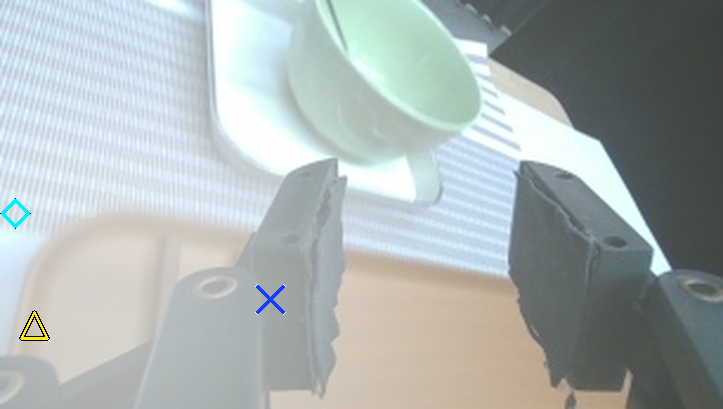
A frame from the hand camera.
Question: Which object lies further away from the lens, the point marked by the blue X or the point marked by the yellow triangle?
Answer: The point marked by the yellow triangle.

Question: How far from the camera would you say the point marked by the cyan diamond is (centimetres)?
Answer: 18.0 centimeters.

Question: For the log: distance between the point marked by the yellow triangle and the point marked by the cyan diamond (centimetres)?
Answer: 4.5 centimeters.

